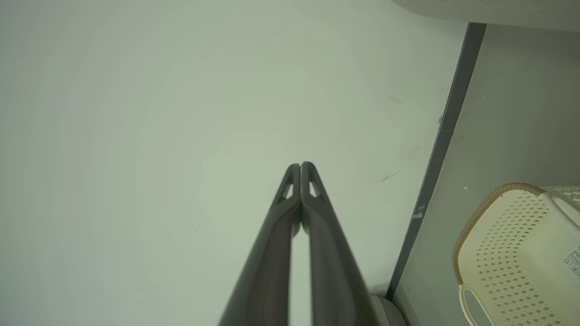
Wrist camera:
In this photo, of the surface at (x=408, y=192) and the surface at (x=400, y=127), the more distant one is the surface at (x=408, y=192).
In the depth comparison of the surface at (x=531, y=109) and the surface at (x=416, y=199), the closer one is the surface at (x=531, y=109).
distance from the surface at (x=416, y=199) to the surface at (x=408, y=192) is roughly six centimetres
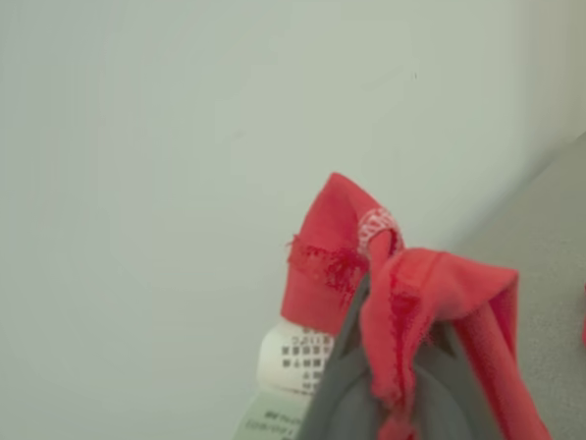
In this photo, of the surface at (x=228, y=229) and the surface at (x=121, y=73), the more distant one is the surface at (x=228, y=229).
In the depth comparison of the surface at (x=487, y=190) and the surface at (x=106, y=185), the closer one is the surface at (x=106, y=185).
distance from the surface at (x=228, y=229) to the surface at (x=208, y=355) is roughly fourteen centimetres
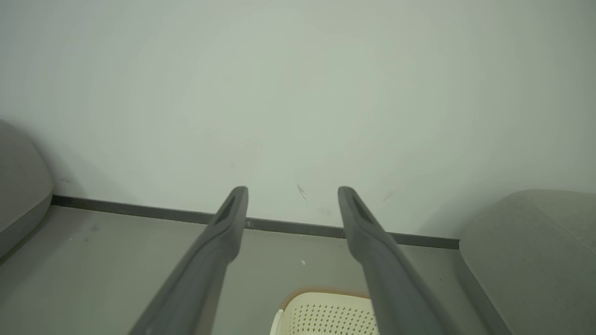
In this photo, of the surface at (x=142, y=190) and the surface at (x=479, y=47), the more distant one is the surface at (x=142, y=190).
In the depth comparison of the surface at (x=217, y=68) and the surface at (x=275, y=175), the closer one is the surface at (x=217, y=68).
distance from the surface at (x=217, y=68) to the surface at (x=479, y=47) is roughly fifty-seven centimetres
